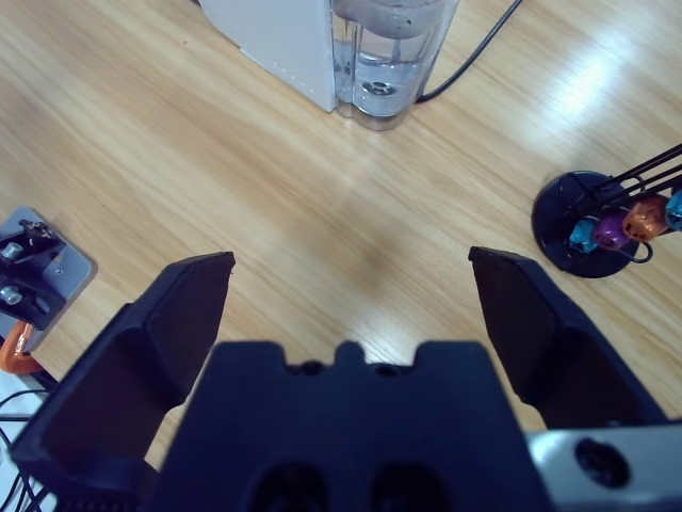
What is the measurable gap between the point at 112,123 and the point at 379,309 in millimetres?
346

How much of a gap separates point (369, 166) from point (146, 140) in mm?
237

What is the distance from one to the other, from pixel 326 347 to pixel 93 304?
0.23m

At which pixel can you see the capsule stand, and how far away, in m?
[551, 219], 0.317 m

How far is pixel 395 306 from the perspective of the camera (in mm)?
313

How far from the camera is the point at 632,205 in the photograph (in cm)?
24.0

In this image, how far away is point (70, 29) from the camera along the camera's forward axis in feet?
1.14

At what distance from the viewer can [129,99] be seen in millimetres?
338

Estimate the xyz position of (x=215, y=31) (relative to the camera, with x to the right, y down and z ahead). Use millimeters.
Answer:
(-149, -267, 349)

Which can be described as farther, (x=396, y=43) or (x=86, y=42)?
(x=86, y=42)

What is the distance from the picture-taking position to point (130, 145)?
331 mm

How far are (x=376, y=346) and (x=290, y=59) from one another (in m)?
0.28

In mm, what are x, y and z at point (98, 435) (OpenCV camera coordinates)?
(-51, 33, 63)

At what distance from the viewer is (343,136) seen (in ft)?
1.10

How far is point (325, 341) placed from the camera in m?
0.31

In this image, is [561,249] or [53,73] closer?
[561,249]

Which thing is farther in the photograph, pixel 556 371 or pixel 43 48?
pixel 43 48

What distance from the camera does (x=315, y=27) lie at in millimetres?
235
